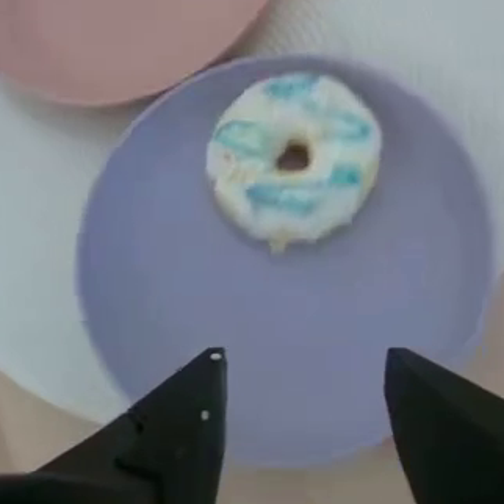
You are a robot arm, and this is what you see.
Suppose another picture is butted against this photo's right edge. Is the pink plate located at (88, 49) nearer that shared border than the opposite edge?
no
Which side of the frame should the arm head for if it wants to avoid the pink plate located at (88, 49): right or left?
right
